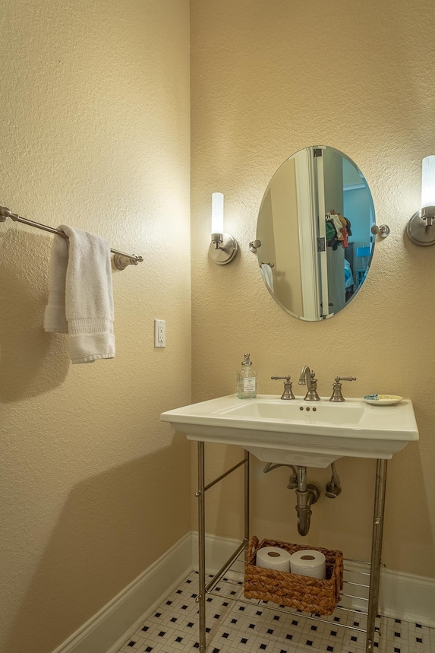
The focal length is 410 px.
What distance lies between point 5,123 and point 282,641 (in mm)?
1775

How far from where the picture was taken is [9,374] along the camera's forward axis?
103 cm

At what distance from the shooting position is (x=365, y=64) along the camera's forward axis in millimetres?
1568

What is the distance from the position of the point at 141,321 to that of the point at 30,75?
817 millimetres

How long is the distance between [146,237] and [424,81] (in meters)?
1.16

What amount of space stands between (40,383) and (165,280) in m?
0.73

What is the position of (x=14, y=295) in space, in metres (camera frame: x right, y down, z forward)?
(-0.51, -0.08, 1.04)

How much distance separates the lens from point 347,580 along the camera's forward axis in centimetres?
156

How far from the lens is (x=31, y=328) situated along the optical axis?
1092 millimetres

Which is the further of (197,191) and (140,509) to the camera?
(197,191)

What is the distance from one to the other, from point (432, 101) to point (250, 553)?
68.8 inches

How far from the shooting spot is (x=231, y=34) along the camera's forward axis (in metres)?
1.81

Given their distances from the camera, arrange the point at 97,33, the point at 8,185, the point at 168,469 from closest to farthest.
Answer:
the point at 8,185 < the point at 97,33 < the point at 168,469

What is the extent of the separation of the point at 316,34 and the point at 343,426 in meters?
1.55

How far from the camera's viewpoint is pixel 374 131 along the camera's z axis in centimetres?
155

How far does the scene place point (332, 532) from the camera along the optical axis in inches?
63.4

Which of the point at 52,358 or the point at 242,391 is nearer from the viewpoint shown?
the point at 52,358

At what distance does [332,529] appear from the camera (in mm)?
1610

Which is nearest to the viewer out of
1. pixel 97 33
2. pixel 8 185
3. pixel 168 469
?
pixel 8 185

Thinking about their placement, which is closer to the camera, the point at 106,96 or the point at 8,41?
the point at 8,41

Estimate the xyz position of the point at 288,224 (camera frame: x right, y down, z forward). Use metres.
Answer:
(0.29, -0.42, 1.70)

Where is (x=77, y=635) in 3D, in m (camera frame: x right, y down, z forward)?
(-0.42, 0.92, 1.22)

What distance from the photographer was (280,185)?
1711 millimetres
